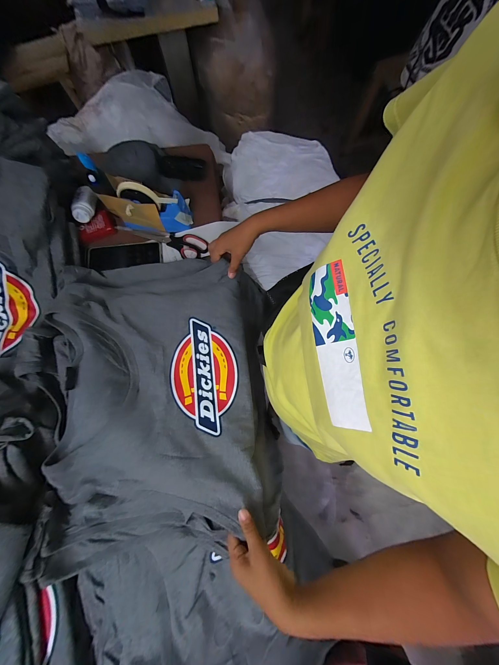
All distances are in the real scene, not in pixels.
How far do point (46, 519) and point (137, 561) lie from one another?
0.524ft

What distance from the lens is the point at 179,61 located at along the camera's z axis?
1.14 metres

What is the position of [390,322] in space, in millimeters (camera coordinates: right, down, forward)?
(108, -8, 175)

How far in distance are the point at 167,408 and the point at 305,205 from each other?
45.1 centimetres

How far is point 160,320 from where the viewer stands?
487 millimetres

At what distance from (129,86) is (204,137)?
0.27 m

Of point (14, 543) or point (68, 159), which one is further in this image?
point (68, 159)

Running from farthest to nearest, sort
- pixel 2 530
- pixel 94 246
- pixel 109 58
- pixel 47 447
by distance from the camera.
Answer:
pixel 109 58
pixel 94 246
pixel 47 447
pixel 2 530

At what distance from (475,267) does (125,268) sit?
0.58 m

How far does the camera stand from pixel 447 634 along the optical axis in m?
0.23

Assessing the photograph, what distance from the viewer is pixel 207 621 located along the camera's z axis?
36.3 cm

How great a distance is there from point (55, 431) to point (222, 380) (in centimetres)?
31.4

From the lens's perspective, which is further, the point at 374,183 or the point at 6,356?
the point at 6,356

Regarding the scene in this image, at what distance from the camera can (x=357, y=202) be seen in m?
0.22

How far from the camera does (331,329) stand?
221mm

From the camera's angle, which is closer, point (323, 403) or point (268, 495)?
point (323, 403)

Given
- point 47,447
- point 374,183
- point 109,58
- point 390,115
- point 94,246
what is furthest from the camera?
point 109,58

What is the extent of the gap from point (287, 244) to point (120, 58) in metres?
1.35

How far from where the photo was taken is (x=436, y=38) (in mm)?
795

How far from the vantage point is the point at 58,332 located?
1.475ft

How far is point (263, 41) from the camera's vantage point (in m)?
0.87

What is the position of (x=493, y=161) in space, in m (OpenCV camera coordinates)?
(0.139, -0.097, 0.131)

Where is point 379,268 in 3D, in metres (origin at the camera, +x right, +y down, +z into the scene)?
(0.107, -0.053, 0.190)
